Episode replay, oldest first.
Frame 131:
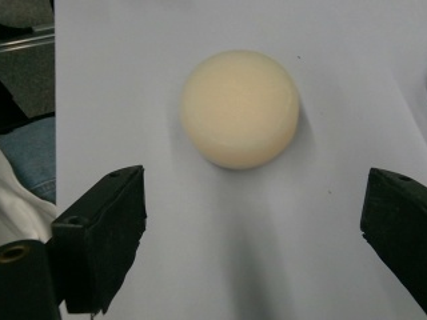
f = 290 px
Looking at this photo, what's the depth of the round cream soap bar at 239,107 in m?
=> 0.147 m
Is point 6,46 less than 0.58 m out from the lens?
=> no
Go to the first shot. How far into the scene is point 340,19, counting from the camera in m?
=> 0.208 m
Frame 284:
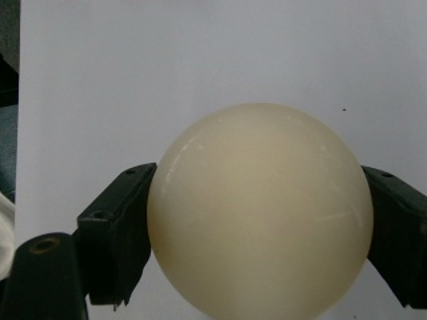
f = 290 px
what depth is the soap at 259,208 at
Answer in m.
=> 0.068 m
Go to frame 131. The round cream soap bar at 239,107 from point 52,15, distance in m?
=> 1.267 m
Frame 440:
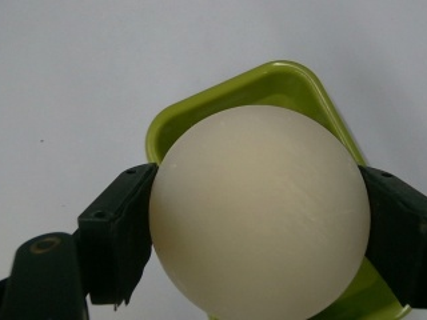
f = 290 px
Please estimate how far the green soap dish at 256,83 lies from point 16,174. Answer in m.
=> 0.162 m
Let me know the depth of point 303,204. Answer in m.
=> 0.072 m
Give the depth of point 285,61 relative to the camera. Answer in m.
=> 0.142 m
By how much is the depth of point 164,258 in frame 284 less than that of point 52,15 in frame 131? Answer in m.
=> 1.042 m
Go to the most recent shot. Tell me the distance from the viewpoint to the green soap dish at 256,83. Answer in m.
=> 0.145 m
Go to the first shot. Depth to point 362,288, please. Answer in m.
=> 0.146 m
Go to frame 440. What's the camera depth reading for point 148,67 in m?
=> 0.192 m
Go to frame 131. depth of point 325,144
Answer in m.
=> 0.175 m
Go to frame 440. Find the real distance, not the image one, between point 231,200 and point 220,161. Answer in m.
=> 0.010 m
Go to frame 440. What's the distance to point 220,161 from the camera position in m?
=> 0.075 m
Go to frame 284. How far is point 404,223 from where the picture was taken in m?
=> 0.068 m
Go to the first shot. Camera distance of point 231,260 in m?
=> 0.158 m
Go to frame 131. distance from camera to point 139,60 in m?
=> 0.211 m
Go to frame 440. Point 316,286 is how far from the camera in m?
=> 0.073 m
